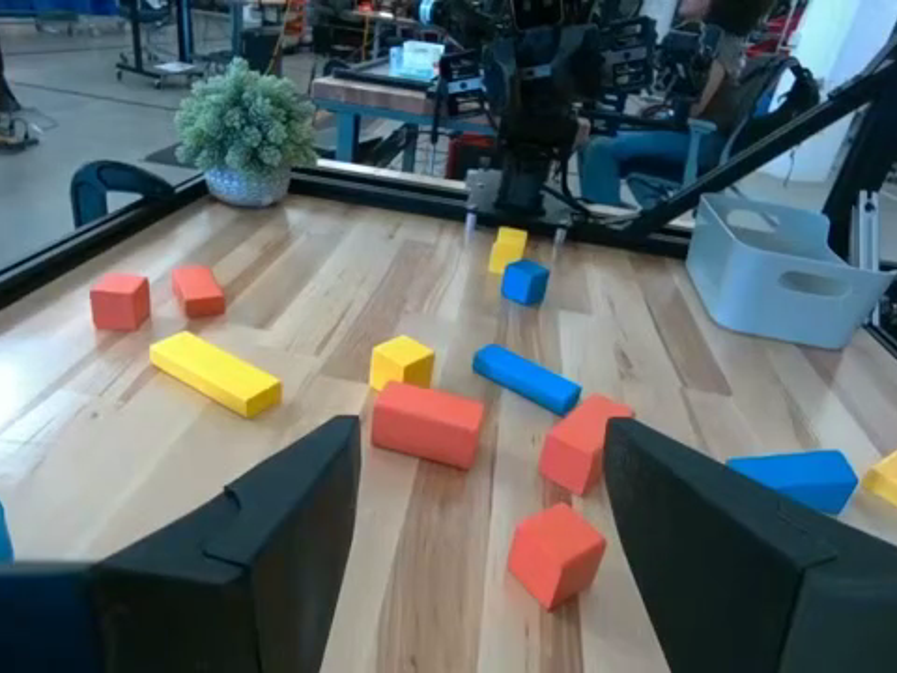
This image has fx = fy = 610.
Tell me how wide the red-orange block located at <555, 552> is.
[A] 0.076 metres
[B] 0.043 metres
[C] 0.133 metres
B
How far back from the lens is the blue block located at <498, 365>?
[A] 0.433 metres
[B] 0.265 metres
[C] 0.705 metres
A
